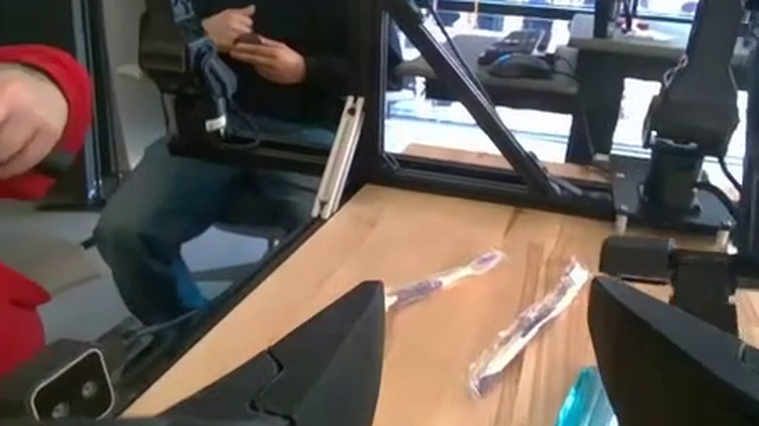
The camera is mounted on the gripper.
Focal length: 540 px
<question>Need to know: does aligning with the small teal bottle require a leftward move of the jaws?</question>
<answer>No</answer>
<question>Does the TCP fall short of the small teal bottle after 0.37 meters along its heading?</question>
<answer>No</answer>
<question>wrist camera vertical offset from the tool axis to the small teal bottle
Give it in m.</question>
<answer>0.176 meters down</answer>
